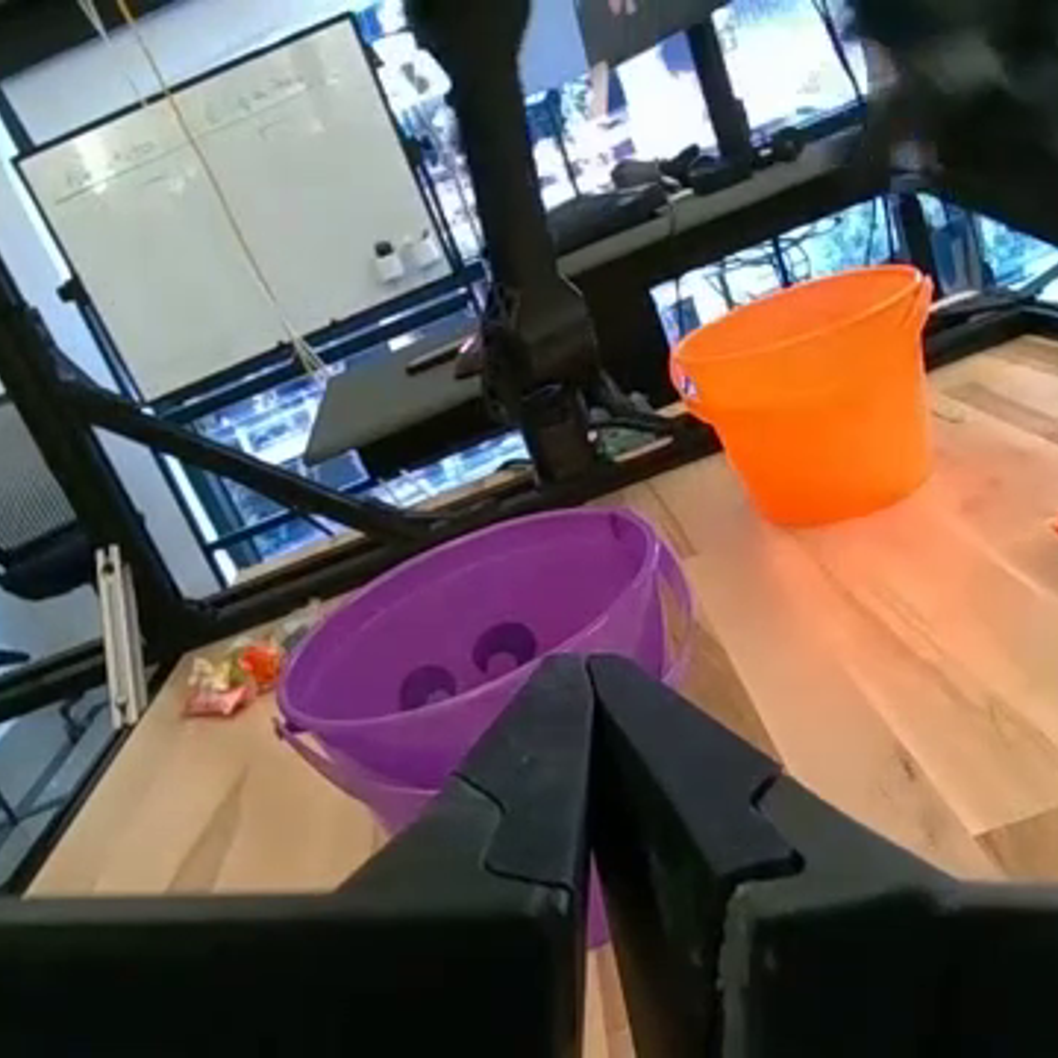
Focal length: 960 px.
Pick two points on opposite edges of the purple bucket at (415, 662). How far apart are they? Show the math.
Physical size: about 13.4 cm
Edges: (298, 730), (673, 561)
Size in the image = sqrt((673 - 298)^2 + (730 - 561)^2) = 411 px
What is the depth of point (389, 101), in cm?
319.5
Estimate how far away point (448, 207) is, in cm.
330.4
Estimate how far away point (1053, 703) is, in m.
0.352
